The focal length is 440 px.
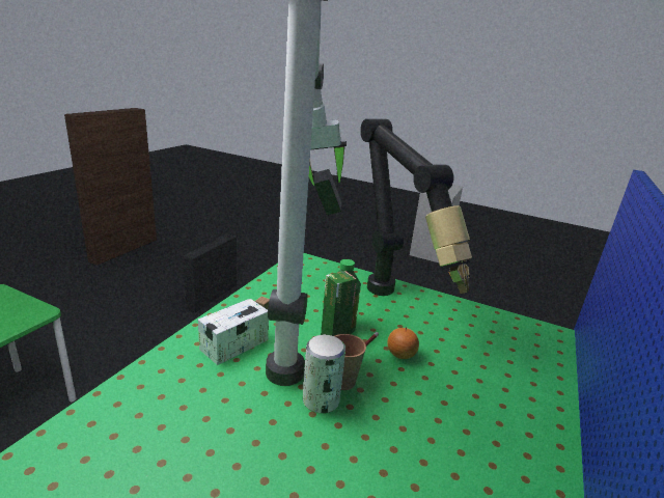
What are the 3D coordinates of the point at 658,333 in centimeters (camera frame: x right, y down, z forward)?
(40.0, 10.4, 54.1)

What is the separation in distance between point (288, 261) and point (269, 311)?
9.9 cm

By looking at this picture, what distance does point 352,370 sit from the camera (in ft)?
2.596

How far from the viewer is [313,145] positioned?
112.2 cm

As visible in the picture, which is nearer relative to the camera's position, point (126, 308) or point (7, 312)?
point (7, 312)

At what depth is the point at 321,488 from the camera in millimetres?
630

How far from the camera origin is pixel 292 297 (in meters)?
0.749

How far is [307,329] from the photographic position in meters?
0.981

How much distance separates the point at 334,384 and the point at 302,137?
402 mm

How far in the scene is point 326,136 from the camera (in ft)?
3.622

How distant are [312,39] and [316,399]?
1.828 ft

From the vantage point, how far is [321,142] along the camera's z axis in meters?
1.116

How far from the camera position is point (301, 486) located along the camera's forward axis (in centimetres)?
63.0

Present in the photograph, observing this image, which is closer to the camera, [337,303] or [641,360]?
[641,360]

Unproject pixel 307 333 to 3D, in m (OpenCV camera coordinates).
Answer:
(-0.053, 0.186, 0.967)

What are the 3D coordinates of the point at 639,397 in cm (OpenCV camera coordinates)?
(38.0, 18.4, 54.4)

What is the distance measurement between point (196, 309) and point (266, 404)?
201.5cm

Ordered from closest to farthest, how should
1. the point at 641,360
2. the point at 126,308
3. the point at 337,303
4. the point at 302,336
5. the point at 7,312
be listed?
the point at 641,360
the point at 337,303
the point at 302,336
the point at 7,312
the point at 126,308

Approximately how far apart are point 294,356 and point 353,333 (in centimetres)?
21.0

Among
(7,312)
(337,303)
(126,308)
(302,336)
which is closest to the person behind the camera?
(337,303)

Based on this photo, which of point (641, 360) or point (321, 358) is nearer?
point (641, 360)

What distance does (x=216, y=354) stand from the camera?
2.750 feet

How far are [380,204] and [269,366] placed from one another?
1.612 feet
